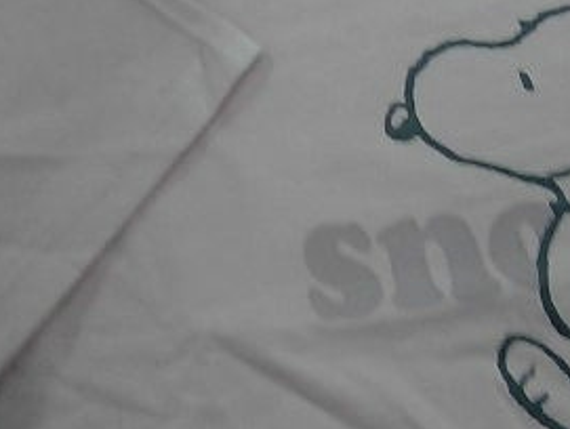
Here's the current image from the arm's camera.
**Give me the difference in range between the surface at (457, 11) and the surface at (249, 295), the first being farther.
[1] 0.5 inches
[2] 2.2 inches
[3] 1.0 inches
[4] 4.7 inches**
2

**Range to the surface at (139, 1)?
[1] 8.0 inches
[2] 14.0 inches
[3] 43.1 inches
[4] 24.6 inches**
2

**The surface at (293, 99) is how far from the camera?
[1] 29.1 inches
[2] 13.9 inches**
2

